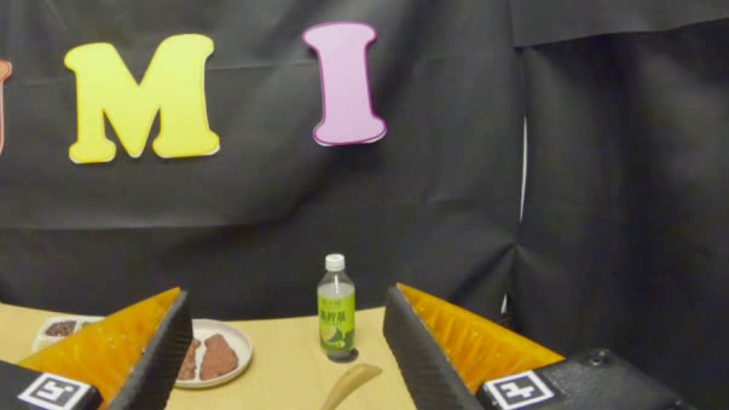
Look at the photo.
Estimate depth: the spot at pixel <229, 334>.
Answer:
0.640 meters
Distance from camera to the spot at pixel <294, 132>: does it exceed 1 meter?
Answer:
no
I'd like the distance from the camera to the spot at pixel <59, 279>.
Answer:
0.688 meters
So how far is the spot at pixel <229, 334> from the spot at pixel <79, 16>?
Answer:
0.821 meters
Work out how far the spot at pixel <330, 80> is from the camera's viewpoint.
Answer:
0.792 meters
